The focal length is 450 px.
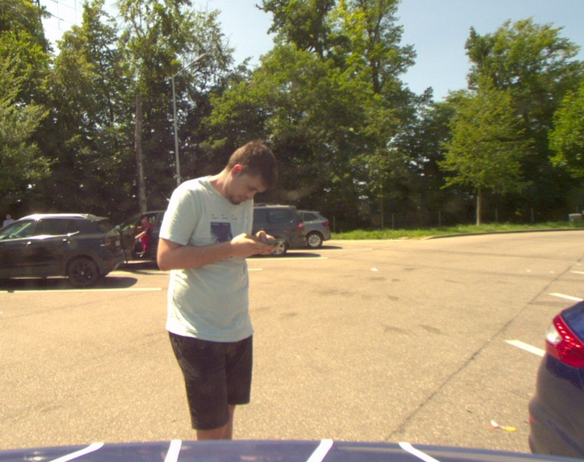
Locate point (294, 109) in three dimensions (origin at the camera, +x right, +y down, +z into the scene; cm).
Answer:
(-10, -760, 2869)

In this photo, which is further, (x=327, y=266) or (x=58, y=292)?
(x=327, y=266)

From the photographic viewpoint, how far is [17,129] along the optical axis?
1402 cm

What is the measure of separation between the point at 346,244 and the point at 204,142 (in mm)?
14144

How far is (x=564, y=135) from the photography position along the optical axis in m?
31.1

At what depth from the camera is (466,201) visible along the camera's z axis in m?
42.1

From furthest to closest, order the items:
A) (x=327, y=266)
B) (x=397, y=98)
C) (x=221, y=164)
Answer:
(x=397, y=98) > (x=221, y=164) > (x=327, y=266)

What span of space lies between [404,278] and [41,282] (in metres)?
8.19

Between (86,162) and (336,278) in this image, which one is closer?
(336,278)

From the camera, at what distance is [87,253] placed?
868 centimetres

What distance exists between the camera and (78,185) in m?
21.0

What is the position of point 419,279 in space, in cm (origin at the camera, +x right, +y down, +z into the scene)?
(265, 107, 1103)

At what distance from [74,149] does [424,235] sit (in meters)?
18.7

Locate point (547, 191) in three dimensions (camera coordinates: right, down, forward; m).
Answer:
(19.43, -3.24, 42.21)

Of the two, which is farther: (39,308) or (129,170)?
(129,170)

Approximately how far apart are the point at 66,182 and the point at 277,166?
1305 centimetres

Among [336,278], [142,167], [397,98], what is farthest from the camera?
[397,98]

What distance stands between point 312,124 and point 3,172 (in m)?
19.1

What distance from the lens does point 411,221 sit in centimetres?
3903

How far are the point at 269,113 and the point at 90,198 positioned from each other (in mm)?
13623

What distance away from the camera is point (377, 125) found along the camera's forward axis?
2942 centimetres

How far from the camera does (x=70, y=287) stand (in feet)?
28.2

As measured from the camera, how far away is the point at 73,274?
8.72 metres
